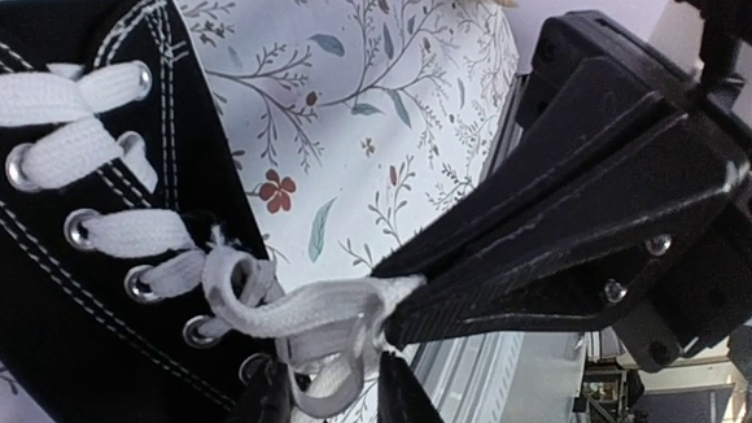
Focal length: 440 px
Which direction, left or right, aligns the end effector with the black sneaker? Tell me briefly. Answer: The black sneaker? left.
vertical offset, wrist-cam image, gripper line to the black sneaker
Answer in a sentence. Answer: Jog 5.3 centimetres up.
